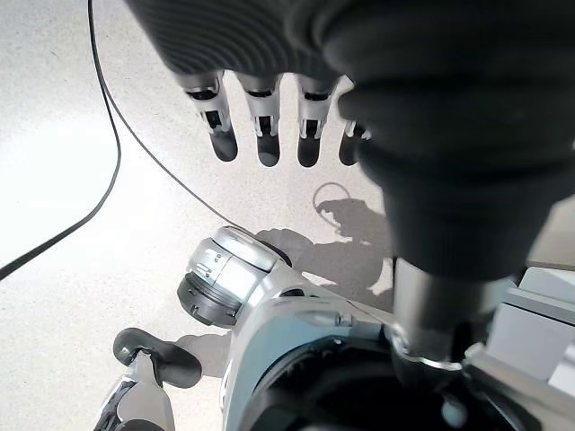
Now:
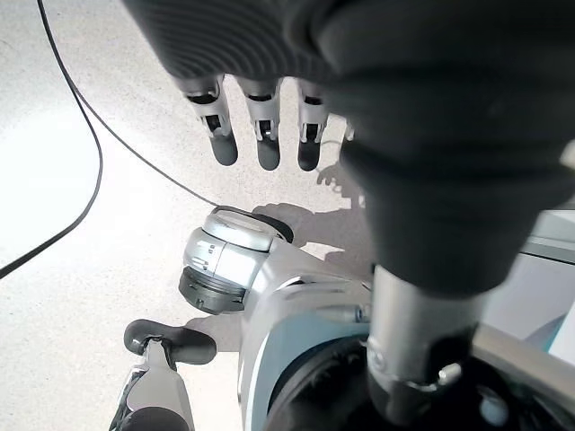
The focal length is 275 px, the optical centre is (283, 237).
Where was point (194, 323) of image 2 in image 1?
[183, 342]
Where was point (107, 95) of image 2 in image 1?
[138, 112]
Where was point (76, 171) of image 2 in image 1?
[96, 177]
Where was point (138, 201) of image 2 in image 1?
[150, 212]
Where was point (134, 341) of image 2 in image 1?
[124, 349]
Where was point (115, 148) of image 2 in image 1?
[137, 160]
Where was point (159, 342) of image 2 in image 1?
[148, 355]
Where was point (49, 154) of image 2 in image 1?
[74, 159]
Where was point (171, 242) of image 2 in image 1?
[174, 256]
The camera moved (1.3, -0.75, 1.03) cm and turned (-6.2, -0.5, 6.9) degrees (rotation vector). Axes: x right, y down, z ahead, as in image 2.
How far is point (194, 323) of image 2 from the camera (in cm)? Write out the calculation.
Match in image 1: (183, 342)
Lens distortion: small
Without the rotation = (183, 342) rotated by (6.2, 0.5, -6.9) degrees = (200, 319)
Disparity in x = 200 - 194 = 6 px, too small to triangulate
Depth by eye: about 61.2 cm
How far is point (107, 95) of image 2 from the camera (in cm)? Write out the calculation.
Match in image 1: (138, 112)
Lens distortion: small
Without the rotation = (138, 112) rotated by (6.2, 0.5, -6.9) degrees = (117, 95)
Disparity in x = 117 - 107 = 10 px
Pixels from centre = 117 - 283 = -166 px
Depth = (focal length * move right - pixels from centre * move ahead) / disparity = (275 * 1.3 - (-166) * 1.03) / 10 = (357.5 - (-170.98)) / 10 = 528.48 / 10 = 52.8 cm
